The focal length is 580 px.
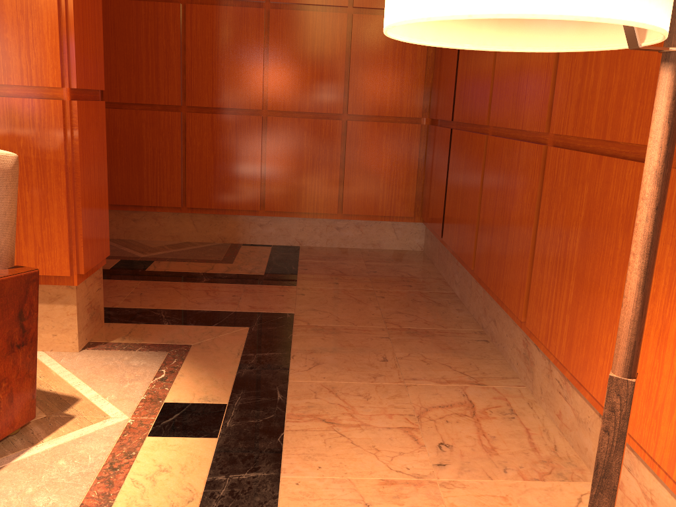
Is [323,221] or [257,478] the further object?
[323,221]

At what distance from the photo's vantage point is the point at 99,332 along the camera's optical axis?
2896 millimetres

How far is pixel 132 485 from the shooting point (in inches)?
69.8

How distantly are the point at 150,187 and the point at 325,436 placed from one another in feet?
10.3

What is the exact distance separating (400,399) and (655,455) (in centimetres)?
103

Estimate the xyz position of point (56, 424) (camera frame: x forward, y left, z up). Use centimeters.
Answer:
(208, 100, -69)

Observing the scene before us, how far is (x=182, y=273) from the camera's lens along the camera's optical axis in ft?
12.9

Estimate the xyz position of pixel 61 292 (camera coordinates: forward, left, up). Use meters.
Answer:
(2.60, 1.23, -0.28)

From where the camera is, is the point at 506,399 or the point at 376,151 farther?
the point at 376,151

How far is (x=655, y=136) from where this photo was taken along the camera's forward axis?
0.70 m

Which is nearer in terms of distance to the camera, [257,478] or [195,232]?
[257,478]

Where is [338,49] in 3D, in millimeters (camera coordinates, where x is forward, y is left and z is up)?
(4497, -8, 1391)

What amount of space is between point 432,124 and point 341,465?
322cm

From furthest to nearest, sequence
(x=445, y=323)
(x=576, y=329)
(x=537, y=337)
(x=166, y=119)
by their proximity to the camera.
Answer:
(x=166, y=119), (x=445, y=323), (x=537, y=337), (x=576, y=329)

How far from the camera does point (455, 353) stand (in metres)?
2.86

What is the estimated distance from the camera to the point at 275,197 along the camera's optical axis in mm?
4716

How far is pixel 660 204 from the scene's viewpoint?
707 mm

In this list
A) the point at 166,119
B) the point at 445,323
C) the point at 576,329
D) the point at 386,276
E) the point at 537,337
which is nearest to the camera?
the point at 576,329

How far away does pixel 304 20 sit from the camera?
4.44 m

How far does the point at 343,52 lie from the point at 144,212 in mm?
2036

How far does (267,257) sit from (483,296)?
1.83 meters

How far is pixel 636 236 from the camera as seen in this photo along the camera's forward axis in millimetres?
727

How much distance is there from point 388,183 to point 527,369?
2432 mm
